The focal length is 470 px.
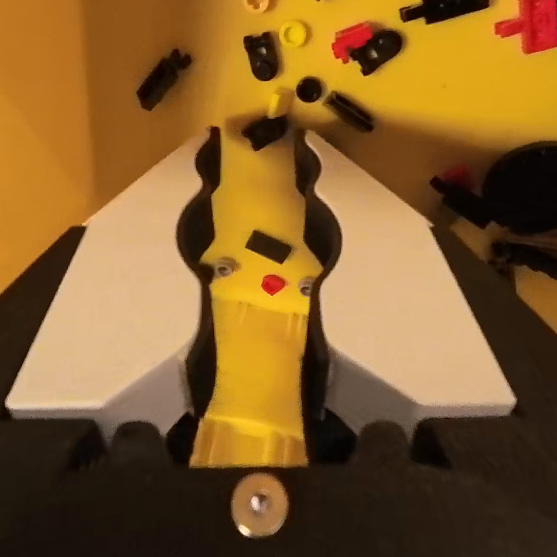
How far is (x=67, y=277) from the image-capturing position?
8.3cm

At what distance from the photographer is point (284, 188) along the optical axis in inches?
6.45

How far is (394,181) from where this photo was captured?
0.156m

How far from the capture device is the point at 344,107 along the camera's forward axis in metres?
0.134

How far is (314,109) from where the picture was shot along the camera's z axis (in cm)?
14.2

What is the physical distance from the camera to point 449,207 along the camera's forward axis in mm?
158

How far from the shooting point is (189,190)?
0.103 m
